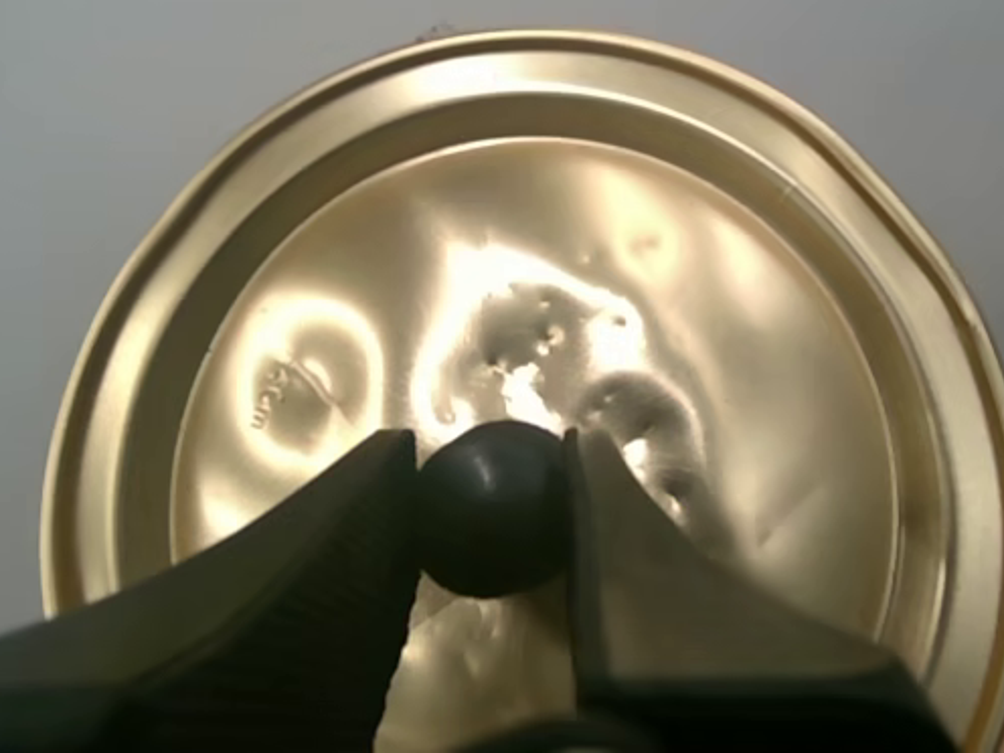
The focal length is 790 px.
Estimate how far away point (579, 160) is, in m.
0.148
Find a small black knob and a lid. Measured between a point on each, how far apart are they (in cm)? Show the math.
Small black knob: at (490, 490), depth ≈ 11.5 cm
Lid: at (545, 227), depth ≈ 14.6 cm
Difference in the image plane ≈ 4.1 cm
Depth difference = 14.6 - 11.5 = 3.1 cm
Straight-line distance = √(difference in the image plane² + depth difference²) = √(4.1² + 3.1²) = 5.1 cm
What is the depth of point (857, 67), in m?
0.313
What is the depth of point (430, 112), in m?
0.145
